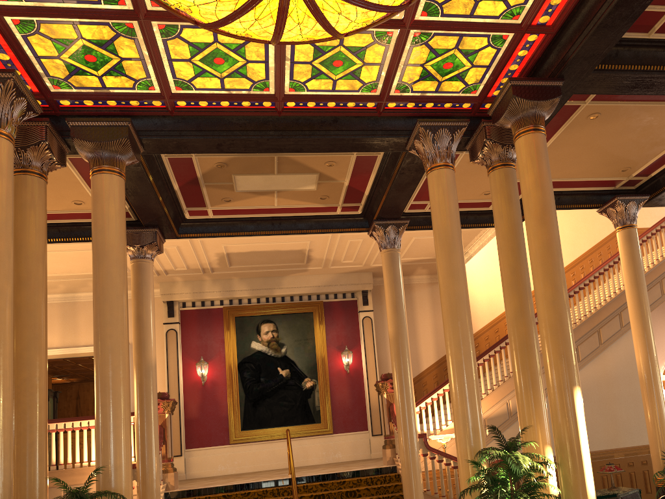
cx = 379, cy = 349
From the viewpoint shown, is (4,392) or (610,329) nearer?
(4,392)

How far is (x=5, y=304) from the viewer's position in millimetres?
5203

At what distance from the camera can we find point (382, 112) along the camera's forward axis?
23.4 feet

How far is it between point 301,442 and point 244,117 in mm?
8903

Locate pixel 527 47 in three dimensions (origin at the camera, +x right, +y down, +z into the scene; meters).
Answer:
(1.61, -3.32, 6.21)

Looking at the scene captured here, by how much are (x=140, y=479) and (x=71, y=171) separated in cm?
465

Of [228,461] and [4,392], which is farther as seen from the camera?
[228,461]

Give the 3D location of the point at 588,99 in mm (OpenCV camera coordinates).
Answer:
(2723, -3273, 7383)

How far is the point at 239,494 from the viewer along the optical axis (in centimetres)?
978

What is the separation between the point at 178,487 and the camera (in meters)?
10.6

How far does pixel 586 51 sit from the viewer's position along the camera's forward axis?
5.93 m

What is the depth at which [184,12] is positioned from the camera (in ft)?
16.1

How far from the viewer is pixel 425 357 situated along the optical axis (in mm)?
15295

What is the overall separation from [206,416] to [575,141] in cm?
1009

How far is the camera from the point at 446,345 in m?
6.82

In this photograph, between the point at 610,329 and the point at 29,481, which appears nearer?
the point at 29,481

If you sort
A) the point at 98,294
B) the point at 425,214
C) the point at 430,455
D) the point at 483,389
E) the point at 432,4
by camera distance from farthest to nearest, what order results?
the point at 483,389 → the point at 425,214 → the point at 430,455 → the point at 98,294 → the point at 432,4

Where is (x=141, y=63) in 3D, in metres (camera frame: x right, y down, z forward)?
(-2.47, -2.96, 5.82)

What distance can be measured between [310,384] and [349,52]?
9.41 meters

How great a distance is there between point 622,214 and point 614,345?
315cm

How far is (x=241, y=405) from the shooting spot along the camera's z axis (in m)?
14.0

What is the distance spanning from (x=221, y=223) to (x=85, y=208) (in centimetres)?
216

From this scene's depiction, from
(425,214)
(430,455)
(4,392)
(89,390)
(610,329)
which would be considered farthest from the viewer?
(89,390)
